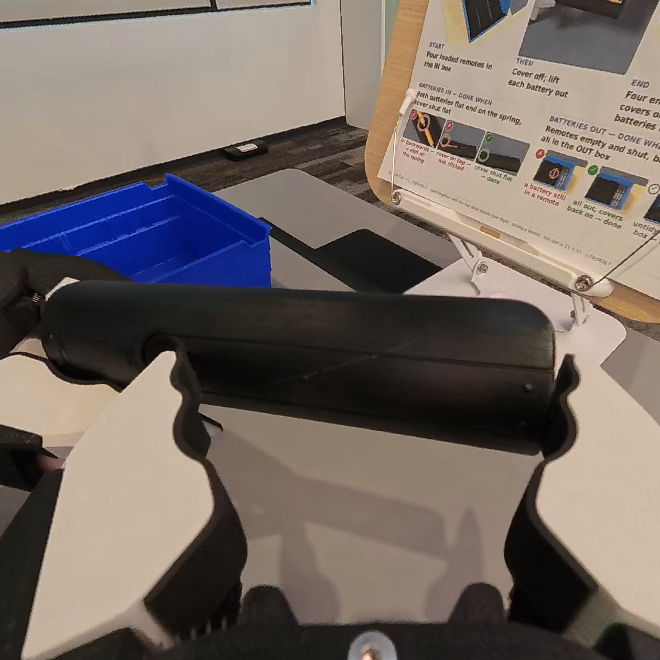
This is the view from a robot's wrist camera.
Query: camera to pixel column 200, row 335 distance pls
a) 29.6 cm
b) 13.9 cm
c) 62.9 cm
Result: b
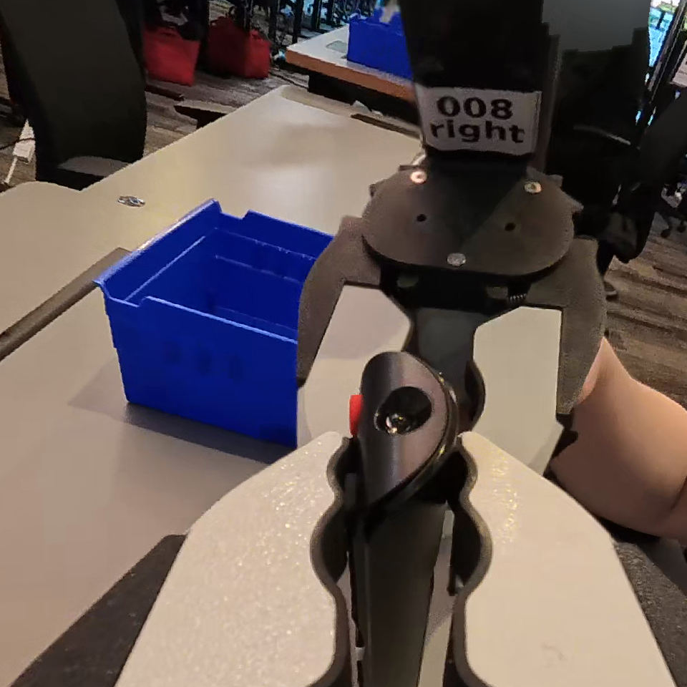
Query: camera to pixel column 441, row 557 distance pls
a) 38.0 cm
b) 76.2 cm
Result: a
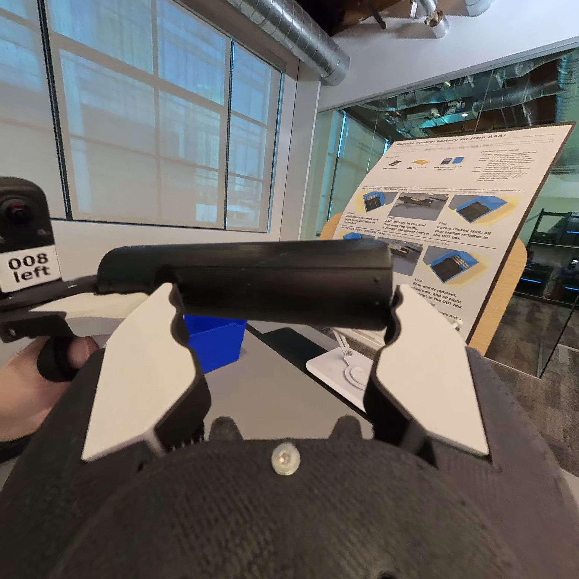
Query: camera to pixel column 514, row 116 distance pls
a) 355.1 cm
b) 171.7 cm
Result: a
